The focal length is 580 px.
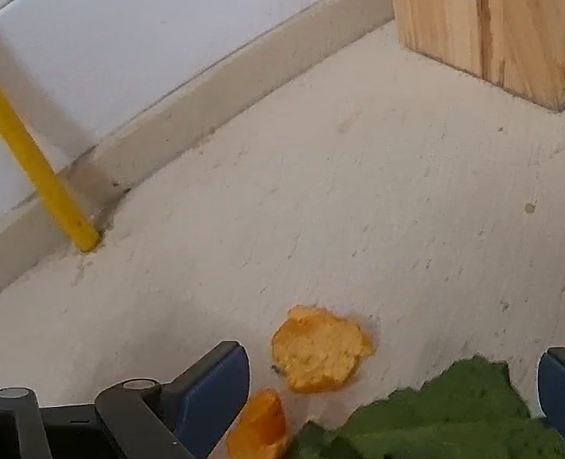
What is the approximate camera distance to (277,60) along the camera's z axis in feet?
1.54

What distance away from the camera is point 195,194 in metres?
0.38

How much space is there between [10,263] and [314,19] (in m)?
0.32

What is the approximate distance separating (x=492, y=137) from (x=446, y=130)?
31 mm

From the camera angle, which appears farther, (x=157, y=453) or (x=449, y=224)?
(x=449, y=224)

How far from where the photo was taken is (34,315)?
0.37 metres

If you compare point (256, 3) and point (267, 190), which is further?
point (256, 3)

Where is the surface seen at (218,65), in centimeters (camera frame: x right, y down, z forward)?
(-5.4, -13.0, 45.4)

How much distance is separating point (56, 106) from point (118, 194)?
86 millimetres

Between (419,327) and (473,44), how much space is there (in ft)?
0.67

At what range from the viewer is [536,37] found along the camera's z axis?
300 millimetres

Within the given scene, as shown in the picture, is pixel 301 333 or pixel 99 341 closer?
pixel 301 333

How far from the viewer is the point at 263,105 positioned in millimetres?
431

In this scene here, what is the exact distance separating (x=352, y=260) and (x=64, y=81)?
0.910 ft

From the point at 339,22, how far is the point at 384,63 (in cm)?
9.3

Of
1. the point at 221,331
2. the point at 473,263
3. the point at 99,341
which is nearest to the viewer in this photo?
the point at 473,263

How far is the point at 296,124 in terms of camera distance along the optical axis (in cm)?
39.0

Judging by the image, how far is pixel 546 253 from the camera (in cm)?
22.6

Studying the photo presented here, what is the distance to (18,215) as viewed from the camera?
42.6cm

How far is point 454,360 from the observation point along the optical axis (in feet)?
0.70

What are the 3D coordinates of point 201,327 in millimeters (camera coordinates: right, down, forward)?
(-42, 49, 288)

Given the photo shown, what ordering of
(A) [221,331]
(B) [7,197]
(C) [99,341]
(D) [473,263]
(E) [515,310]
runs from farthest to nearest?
(B) [7,197]
(C) [99,341]
(A) [221,331]
(D) [473,263]
(E) [515,310]

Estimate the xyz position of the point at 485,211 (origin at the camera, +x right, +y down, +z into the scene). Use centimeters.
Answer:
(9.5, -0.9, 26.0)
